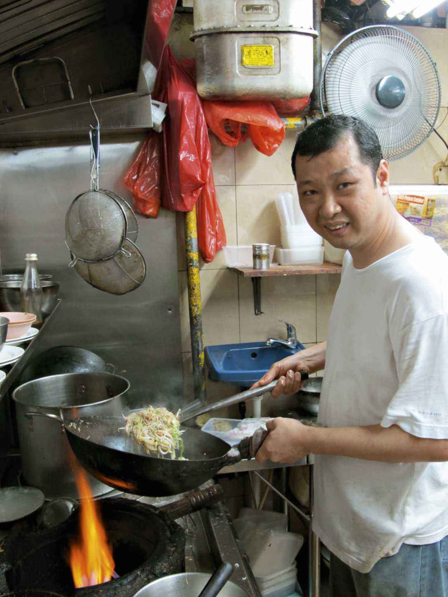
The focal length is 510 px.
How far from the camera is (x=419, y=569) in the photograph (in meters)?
1.45

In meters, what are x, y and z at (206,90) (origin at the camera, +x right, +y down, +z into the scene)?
(-0.09, -1.08, 2.69)

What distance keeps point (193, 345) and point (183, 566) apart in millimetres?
1557

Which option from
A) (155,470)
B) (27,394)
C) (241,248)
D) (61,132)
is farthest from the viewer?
(241,248)

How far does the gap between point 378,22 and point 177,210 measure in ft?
5.81

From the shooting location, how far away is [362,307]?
148cm

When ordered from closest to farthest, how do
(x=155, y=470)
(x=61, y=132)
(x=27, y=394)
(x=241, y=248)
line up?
1. (x=155, y=470)
2. (x=27, y=394)
3. (x=61, y=132)
4. (x=241, y=248)

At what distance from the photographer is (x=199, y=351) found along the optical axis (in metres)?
3.01

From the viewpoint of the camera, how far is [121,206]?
8.02 feet

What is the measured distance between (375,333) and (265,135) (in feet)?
5.88

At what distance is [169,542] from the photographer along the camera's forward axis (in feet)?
5.04

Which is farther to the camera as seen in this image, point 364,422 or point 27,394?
point 27,394

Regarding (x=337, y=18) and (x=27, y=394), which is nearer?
(x=27, y=394)

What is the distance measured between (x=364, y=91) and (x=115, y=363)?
217 cm

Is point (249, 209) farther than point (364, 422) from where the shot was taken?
Yes

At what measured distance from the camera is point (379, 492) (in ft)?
4.77

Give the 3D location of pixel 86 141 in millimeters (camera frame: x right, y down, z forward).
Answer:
(-772, -885, 2912)

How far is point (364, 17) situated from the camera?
3199mm

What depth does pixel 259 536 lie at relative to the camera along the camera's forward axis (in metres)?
2.71

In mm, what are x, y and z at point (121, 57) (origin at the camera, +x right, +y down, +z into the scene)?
(-415, -979, 2104)

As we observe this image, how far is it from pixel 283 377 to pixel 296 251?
1415 millimetres

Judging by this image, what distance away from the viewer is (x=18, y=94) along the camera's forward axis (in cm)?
219

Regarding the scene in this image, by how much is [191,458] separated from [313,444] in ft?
1.63
